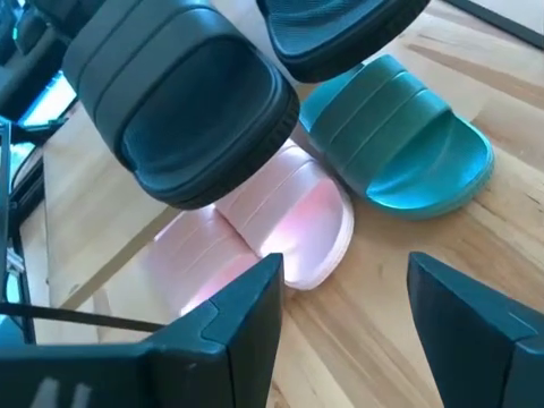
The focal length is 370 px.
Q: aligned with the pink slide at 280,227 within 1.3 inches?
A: no
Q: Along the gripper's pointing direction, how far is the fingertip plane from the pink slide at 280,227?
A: 7.3 inches
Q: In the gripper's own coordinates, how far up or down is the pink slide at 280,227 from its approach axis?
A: 2.7 inches down
